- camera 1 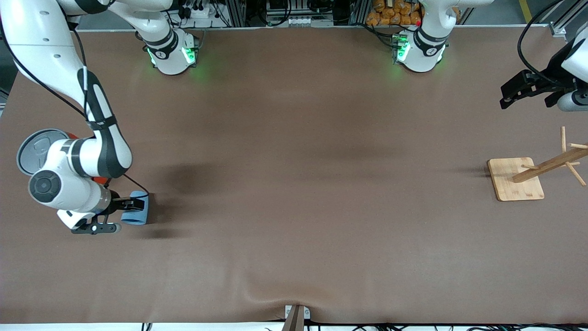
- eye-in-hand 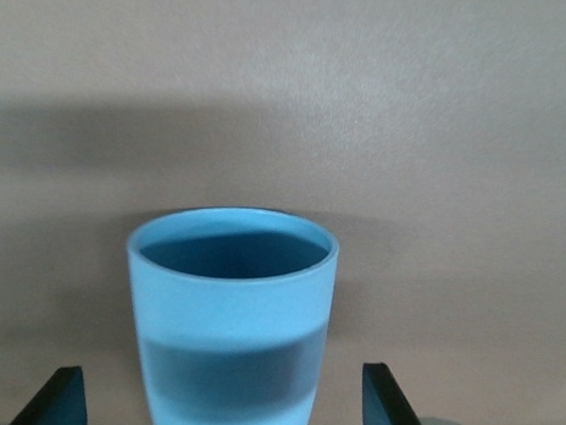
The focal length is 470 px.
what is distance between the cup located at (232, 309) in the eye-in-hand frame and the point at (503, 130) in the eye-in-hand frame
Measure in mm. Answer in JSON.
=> {"value_mm": 145}
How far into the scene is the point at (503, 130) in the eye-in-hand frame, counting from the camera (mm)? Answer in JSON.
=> {"value_mm": 212}
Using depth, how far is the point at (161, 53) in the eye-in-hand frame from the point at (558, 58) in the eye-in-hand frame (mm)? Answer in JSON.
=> {"value_mm": 170}
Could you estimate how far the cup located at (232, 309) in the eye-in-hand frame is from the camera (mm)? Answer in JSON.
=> {"value_mm": 151}
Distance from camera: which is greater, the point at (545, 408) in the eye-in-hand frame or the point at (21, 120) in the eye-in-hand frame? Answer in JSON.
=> {"value": "point at (545, 408) in the eye-in-hand frame"}
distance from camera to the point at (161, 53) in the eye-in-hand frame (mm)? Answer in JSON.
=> {"value_mm": 190}
